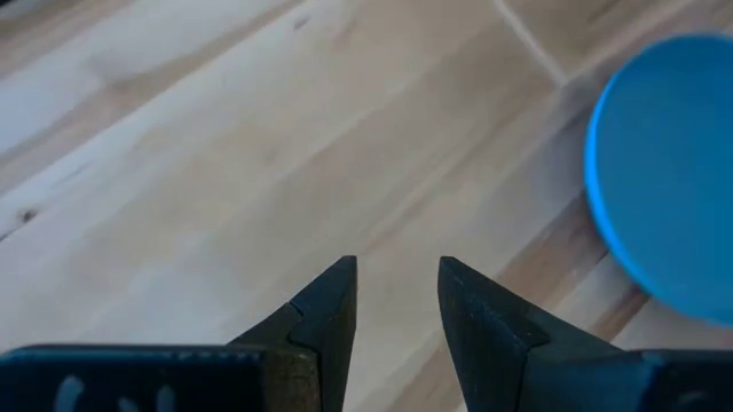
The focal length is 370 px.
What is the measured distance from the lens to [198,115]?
229mm

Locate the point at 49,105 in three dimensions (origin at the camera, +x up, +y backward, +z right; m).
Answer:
(0.061, -0.216, -0.188)

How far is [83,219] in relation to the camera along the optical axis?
21.2 cm

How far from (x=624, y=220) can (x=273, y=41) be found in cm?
26.5

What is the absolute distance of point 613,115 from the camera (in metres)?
0.253

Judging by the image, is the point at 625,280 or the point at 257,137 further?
the point at 625,280

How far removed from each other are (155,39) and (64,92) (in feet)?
0.200

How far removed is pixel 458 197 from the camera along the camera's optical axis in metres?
0.249

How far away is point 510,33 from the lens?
0.270m

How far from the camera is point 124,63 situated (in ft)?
0.740

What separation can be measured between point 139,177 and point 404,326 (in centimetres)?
18.4

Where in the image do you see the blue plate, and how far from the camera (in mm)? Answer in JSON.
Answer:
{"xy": [671, 172], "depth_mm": 270}

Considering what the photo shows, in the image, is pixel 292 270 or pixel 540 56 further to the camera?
pixel 540 56

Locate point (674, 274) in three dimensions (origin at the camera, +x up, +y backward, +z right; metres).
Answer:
(-0.044, -0.248, 0.206)

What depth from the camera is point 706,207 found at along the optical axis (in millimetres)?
271

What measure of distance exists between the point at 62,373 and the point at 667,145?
350 mm

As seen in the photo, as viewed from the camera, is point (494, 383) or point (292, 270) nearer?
point (494, 383)

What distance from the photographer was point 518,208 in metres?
0.254
